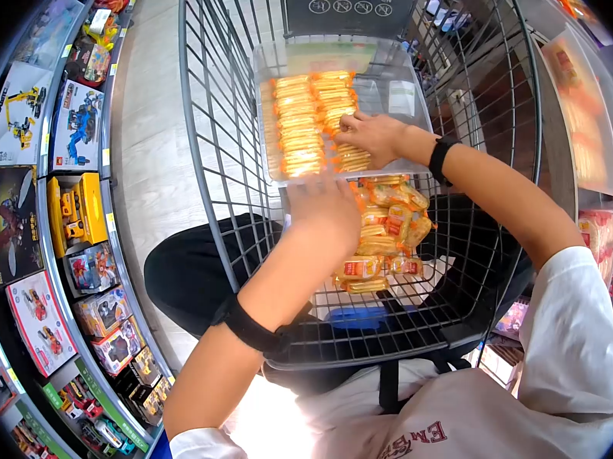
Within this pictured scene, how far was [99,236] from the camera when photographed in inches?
29.47

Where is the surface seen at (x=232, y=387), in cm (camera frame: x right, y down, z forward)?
(-6.6, 13.6, 16.4)

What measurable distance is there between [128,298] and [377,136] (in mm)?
1232

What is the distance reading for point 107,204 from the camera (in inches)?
31.70

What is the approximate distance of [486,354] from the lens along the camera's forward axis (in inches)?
21.85

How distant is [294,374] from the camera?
13.83 inches

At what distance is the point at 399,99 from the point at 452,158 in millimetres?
342

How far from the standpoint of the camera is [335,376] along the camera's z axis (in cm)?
35.5

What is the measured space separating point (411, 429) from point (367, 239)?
326mm

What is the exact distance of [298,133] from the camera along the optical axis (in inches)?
18.28

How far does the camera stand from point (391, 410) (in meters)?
0.294

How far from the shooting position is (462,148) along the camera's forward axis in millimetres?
242

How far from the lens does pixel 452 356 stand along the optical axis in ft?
1.189

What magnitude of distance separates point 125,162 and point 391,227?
4.195 ft

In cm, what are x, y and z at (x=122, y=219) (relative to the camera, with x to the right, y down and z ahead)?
(-98.9, -6.9, 98.7)

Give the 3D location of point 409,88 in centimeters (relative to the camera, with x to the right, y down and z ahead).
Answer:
(25.5, -36.1, 47.9)
